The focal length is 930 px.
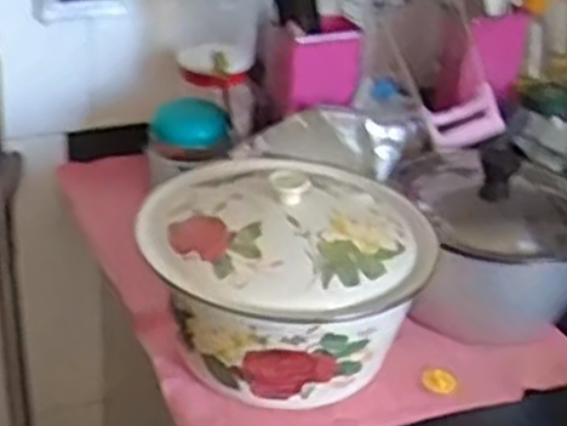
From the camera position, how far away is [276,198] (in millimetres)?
849

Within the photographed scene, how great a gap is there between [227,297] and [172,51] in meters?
0.520

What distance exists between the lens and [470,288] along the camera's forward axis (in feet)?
3.344

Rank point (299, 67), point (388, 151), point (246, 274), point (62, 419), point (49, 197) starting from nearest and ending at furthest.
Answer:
point (246, 274) < point (388, 151) < point (299, 67) < point (49, 197) < point (62, 419)

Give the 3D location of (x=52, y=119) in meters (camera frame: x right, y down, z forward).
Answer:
(-0.311, -0.126, 1.235)

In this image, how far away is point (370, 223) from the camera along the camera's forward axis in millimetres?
867

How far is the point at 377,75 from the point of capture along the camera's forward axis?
1.217 meters

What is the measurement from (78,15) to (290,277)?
1.797 ft

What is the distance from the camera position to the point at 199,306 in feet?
2.570

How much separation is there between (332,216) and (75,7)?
0.504m

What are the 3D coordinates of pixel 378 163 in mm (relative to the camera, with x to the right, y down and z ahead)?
(97, -52, 987)

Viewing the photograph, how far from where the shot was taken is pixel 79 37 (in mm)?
1177

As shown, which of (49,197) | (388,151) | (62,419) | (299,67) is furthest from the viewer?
(62,419)

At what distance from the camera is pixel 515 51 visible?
1307mm

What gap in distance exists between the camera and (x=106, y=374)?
57.72 inches

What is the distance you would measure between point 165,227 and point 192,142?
0.235 metres

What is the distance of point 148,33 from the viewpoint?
1.192 meters

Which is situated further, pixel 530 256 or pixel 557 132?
pixel 557 132

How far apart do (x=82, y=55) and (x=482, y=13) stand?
0.528 metres

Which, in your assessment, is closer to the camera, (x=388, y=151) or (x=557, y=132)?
(x=388, y=151)

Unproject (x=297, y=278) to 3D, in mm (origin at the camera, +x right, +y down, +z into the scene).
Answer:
(11, 54, 785)

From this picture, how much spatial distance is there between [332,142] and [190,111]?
0.182m

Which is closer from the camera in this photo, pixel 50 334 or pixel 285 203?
pixel 285 203
